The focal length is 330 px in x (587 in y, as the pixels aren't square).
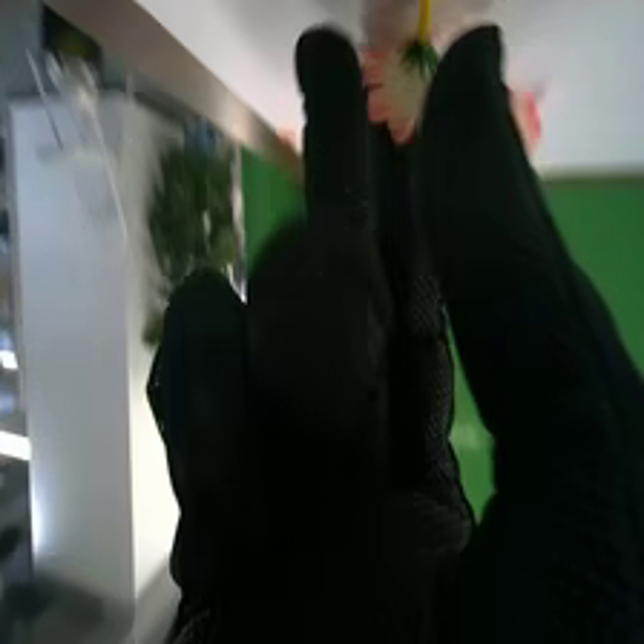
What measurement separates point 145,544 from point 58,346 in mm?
1151

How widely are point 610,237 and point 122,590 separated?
11.038ft

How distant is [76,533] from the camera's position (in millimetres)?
2682

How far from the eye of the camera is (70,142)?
2.43 m

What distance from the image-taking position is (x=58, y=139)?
2450 millimetres

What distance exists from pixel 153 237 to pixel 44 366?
3.387 ft

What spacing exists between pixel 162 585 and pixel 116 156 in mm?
2111

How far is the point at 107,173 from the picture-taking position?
95.28 inches

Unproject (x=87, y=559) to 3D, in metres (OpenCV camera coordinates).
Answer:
(-1.980, 1.124, 2.683)

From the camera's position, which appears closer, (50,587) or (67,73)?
(67,73)

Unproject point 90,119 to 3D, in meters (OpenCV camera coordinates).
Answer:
(-1.749, -0.841, 2.399)

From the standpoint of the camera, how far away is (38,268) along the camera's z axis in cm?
257.6

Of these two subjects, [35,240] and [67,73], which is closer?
[67,73]

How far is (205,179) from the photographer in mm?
2733

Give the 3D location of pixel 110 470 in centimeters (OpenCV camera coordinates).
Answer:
(-173.7, 68.5, 260.9)

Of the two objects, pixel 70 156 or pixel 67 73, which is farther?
pixel 70 156

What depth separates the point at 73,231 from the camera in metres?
2.52

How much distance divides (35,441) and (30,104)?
1521 millimetres

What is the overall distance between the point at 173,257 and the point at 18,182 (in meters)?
1.20

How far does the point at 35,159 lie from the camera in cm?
252.9

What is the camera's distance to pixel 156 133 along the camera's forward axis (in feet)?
9.02
